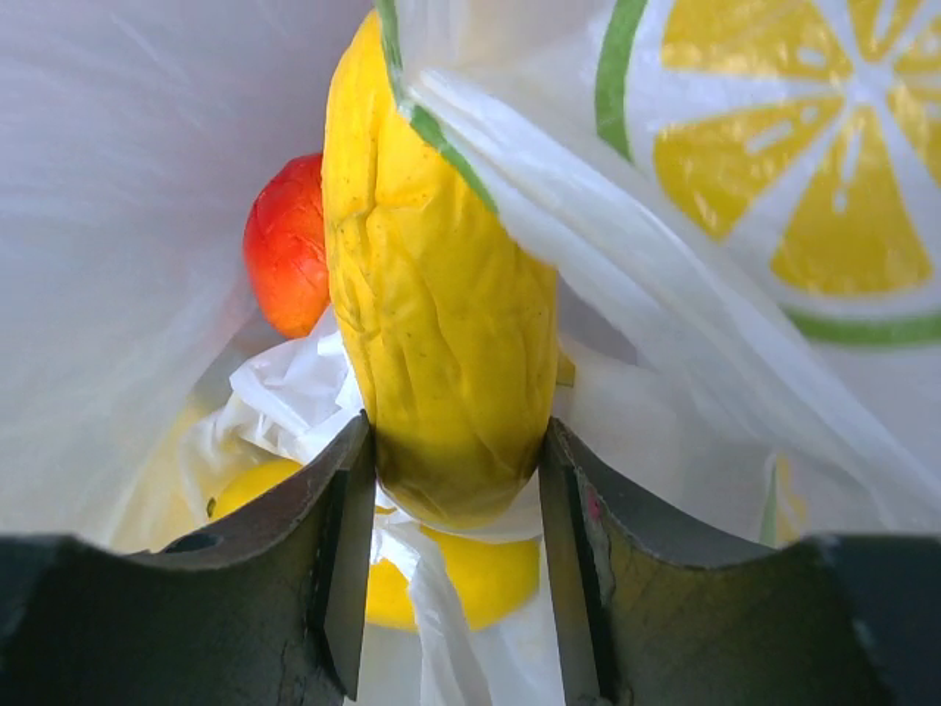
**Give the distance from the end effector fingertips to the yellow fruit at (x=446, y=309). No need to be exact.**
51 millimetres

**Give the distance from the end effector fingertips to the plastic bag at (x=152, y=113). No need to be exact.**
236 millimetres

